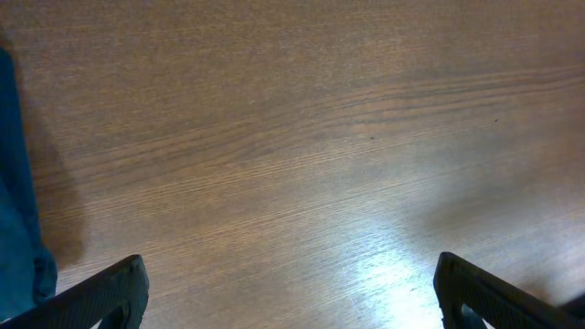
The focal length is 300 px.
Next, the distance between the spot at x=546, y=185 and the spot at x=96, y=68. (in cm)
Roughly 52.0 cm.
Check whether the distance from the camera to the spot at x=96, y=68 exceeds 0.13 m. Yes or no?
Yes.
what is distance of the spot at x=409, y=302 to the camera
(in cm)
Roughly 33.9 cm.
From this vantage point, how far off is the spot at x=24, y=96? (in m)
Roughly 0.215 m.
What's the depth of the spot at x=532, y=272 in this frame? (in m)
Roughly 0.394 m.
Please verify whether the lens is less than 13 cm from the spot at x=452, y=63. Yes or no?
No.
